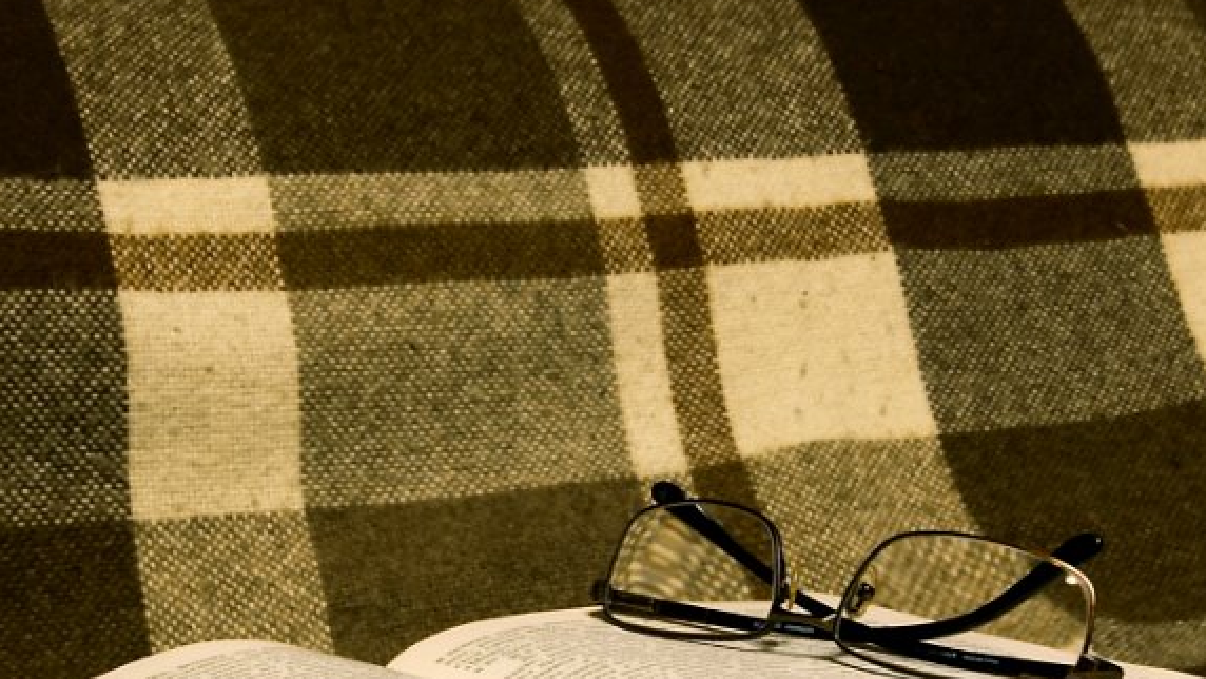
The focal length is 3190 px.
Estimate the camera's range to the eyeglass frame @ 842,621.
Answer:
83.5 cm, roughly.
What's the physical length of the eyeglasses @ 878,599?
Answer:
Estimated 14.2 cm.
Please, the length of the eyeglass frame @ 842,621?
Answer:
It's 13.9 cm long.
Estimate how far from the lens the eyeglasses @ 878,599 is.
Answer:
I'd estimate 92.2 cm.
